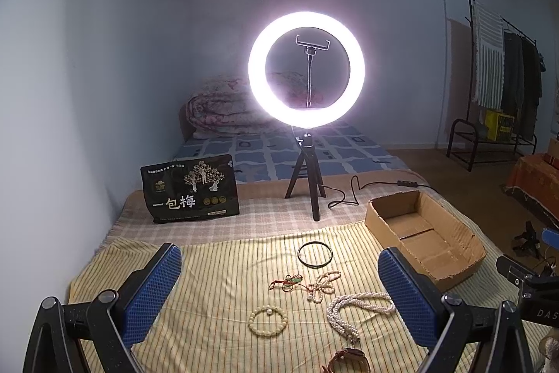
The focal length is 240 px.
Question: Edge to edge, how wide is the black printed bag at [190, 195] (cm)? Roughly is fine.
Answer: 15 centimetres

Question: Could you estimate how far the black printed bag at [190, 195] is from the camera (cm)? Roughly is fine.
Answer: 54 centimetres

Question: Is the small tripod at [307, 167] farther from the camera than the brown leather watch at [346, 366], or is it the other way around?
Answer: The small tripod

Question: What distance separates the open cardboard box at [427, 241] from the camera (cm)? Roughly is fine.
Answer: 44 centimetres

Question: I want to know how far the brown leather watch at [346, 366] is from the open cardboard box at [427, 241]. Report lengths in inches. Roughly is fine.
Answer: 13 inches

